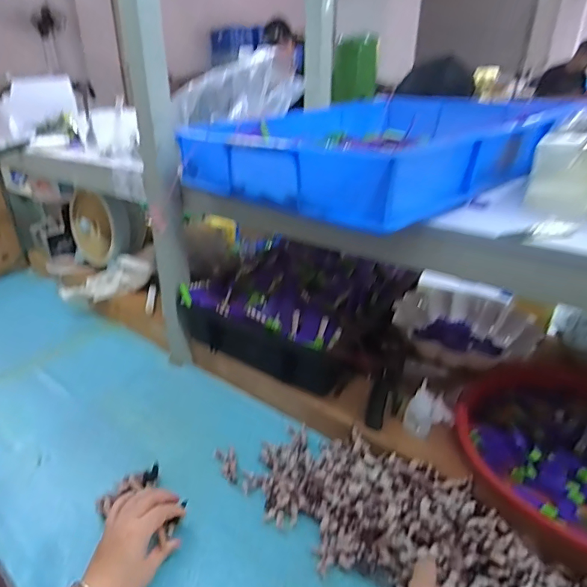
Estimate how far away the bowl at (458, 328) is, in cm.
76.3
